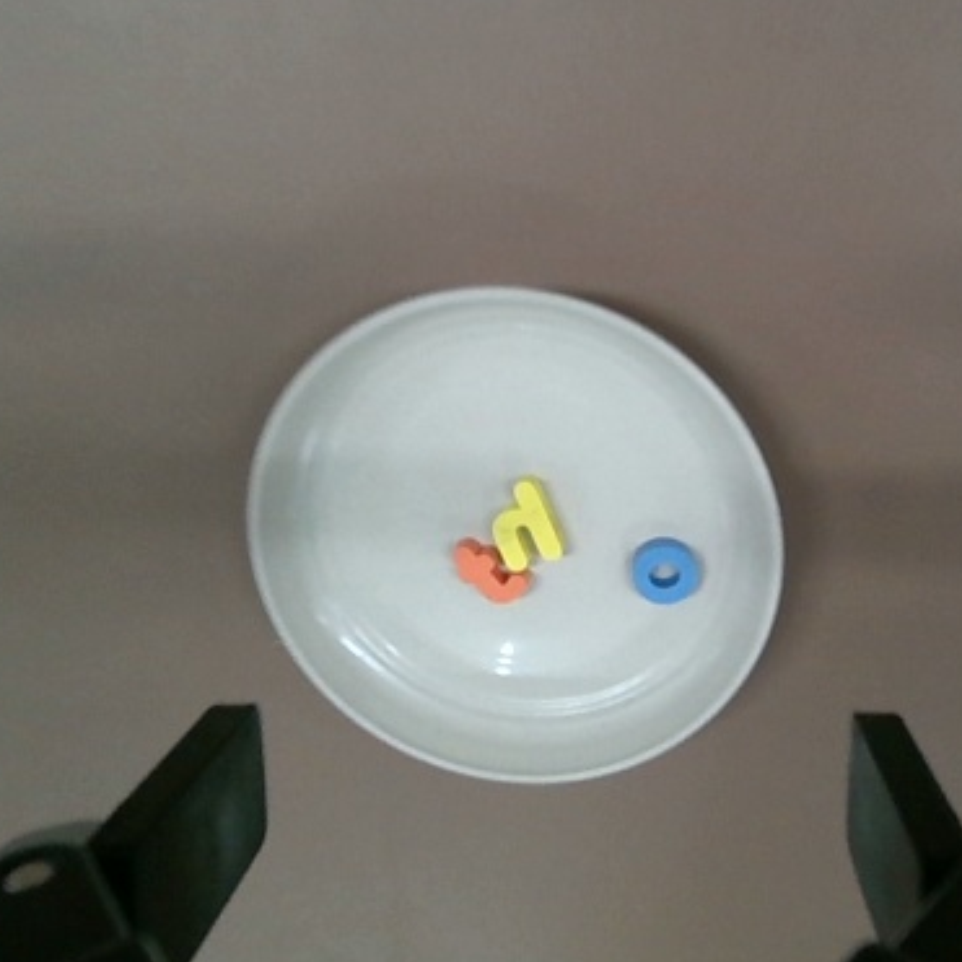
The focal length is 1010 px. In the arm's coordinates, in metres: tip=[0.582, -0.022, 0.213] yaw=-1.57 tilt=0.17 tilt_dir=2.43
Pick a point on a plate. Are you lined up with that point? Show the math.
Plate: at (447, 395)
Where the gripper would land: (660, 395)
Offset right in the image ≈ -0.080 m
Offset up in the image ≈ -0.002 m
Image right, in the arm's axes = (cos(yaw), sin(yaw)) = (cos(-1.57), sin(-1.57)) = (0.001, -1.000)
Image up, in the arm's axes = (-sin(yaw), cos(yaw)) = (1.000, 0.001)
Move = offset right · image right + offset up · image up = -0.080 · (0.001, -1.000) + (-0.002) · (1.000, 0.001) = (-0.002, 0.080) m
Target = tip + move = (0.582, -0.022) + (-0.002, 0.080) = (0.580, 0.058) m
Length of the move = √((-0.002)² + 0.080²) = 0.080 m
Lined up (within 0.02 m)? 0.080 ≥ 0.02, so no
